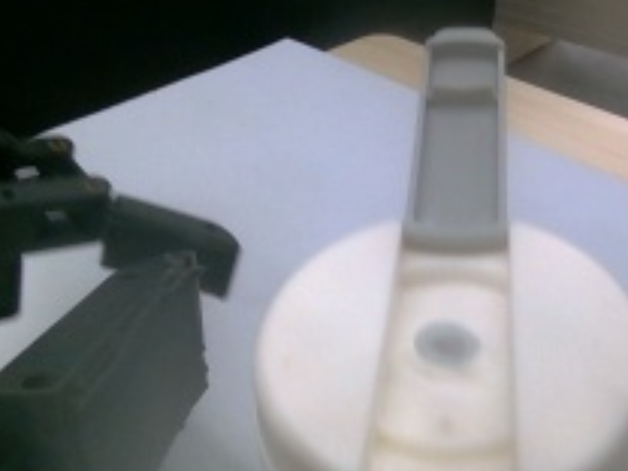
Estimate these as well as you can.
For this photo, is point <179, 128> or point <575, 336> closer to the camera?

The closer one is point <575, 336>.

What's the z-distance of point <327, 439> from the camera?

About 0.113 m from the camera.

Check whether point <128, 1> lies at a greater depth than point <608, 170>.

Yes

